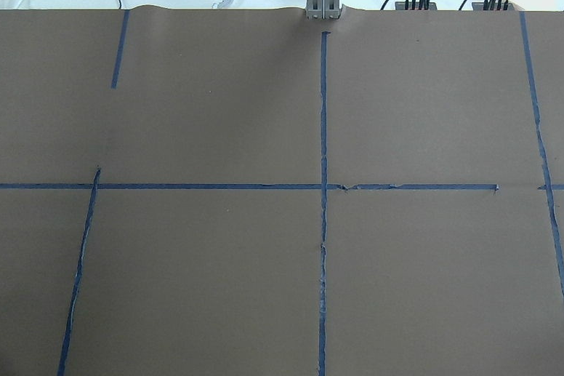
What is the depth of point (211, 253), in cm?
85.3
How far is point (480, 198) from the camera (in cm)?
89.4
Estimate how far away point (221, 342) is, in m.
0.799
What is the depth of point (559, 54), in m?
1.006
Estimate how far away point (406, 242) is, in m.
0.860
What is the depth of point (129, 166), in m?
0.905
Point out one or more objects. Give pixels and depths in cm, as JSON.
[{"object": "aluminium frame post", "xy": [322, 2], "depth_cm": 98.9}]
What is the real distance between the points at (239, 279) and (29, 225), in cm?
37.3
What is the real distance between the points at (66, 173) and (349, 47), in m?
0.581
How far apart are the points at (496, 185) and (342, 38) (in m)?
0.428
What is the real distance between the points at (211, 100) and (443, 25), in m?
0.490
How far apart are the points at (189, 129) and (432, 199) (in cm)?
46.1
